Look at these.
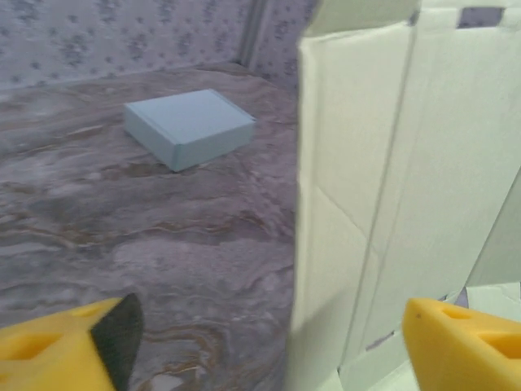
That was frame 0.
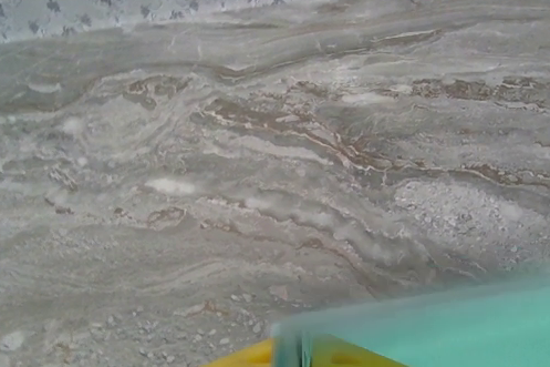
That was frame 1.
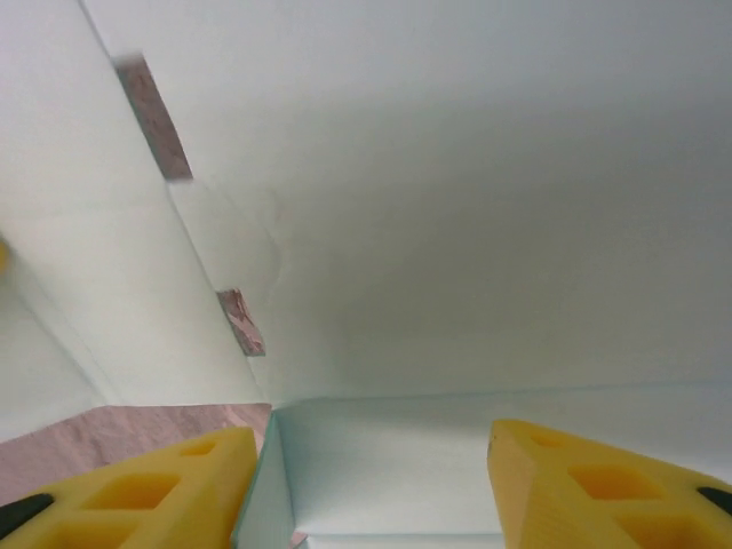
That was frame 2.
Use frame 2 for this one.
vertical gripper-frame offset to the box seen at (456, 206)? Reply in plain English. In the wrist camera image, the vertical offset of the box seen at (456, 206) from the gripper's pointing line is 0.050 metres up.
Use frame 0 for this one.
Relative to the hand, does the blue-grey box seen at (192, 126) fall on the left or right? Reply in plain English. The side of the gripper that the blue-grey box seen at (192, 126) is on is the left.
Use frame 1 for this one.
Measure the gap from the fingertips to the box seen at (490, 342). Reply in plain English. Measured at the fingertips, my distance to the box seen at (490, 342) is 0.108 metres.
